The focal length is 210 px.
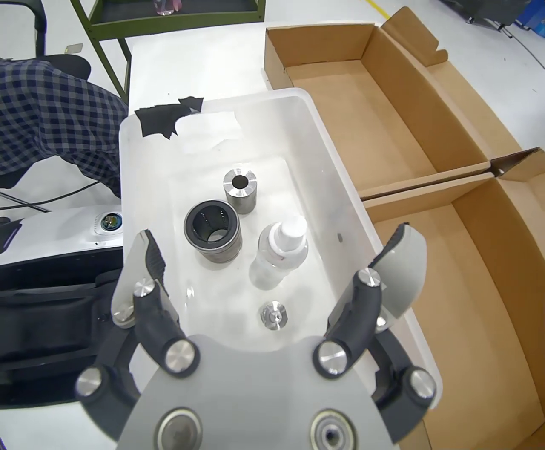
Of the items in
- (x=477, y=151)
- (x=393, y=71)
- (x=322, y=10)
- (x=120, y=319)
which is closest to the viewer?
(x=120, y=319)

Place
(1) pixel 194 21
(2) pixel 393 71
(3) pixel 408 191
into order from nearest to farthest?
(3) pixel 408 191, (2) pixel 393 71, (1) pixel 194 21

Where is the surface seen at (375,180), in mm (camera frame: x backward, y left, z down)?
(-291, -159, -52)

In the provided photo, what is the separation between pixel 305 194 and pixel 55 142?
19.44 inches

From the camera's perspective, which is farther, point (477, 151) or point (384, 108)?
point (384, 108)

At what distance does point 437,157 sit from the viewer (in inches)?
11.59

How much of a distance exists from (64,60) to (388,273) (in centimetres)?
94.0

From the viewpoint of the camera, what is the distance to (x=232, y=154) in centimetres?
27.4

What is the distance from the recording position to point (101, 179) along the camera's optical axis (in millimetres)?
558

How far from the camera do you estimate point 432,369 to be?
0.407ft

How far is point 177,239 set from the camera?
0.808 ft

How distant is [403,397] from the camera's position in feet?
0.189

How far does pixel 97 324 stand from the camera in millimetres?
467

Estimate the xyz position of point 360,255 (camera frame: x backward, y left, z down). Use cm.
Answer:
(-17.3, -8.1, 3.4)

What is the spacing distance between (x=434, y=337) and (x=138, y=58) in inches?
25.55

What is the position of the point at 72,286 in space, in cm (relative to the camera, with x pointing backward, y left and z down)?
(-54.5, 55.4, 20.0)

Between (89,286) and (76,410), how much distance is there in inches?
11.31

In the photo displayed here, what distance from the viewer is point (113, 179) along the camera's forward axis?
0.565m

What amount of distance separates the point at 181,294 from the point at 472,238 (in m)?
0.388

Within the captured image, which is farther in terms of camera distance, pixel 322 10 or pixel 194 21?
pixel 322 10

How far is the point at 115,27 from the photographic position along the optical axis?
25.68 inches

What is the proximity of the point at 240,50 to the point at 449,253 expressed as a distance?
0.503m
